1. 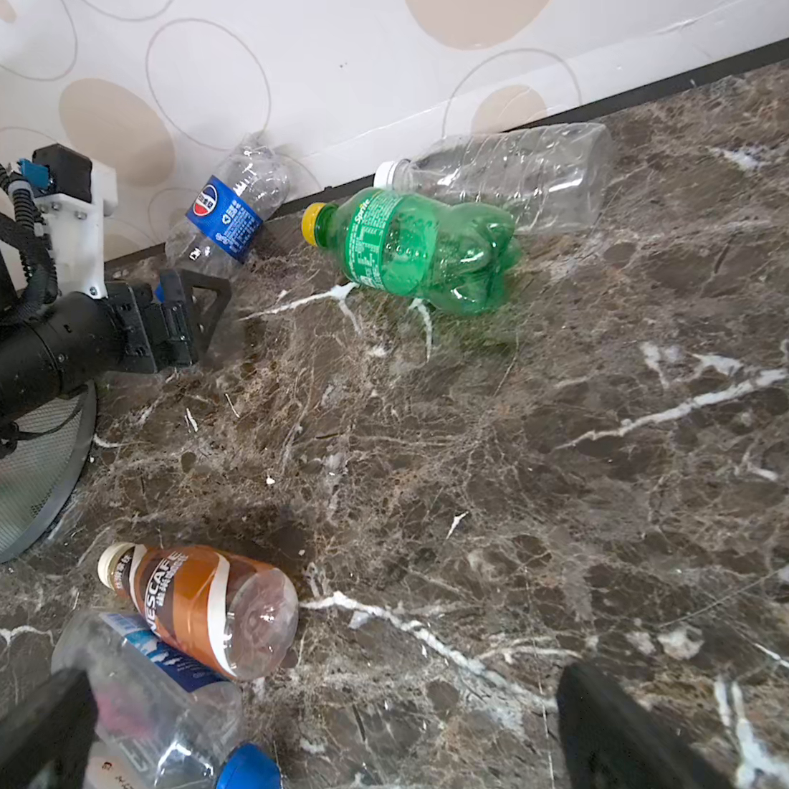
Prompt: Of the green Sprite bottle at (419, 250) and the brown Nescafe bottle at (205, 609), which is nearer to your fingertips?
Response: brown Nescafe bottle

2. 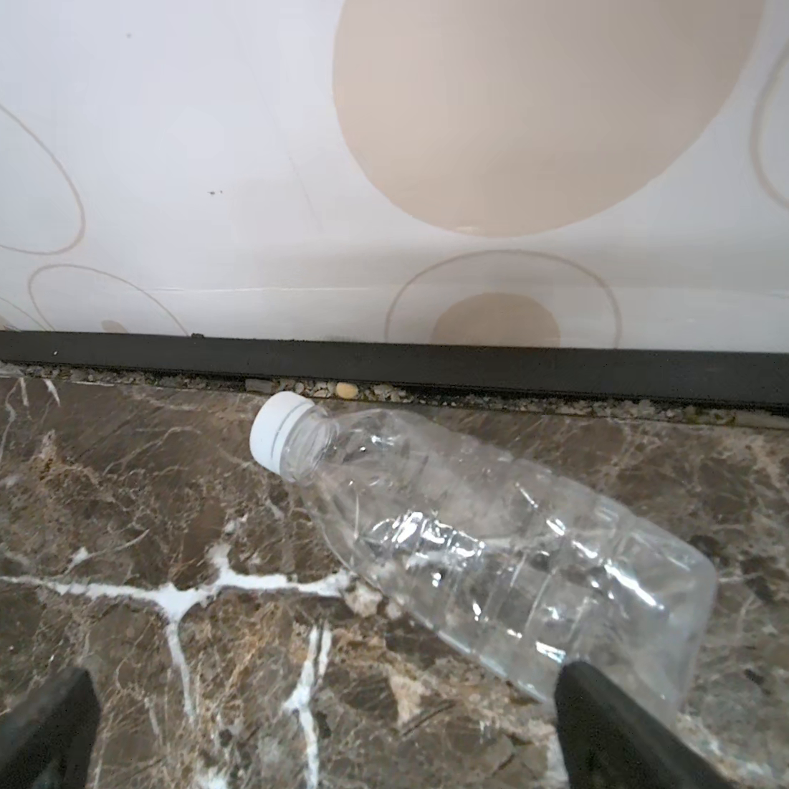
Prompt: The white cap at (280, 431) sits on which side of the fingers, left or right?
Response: left

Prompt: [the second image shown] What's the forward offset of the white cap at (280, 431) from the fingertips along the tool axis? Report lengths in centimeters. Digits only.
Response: 10.6

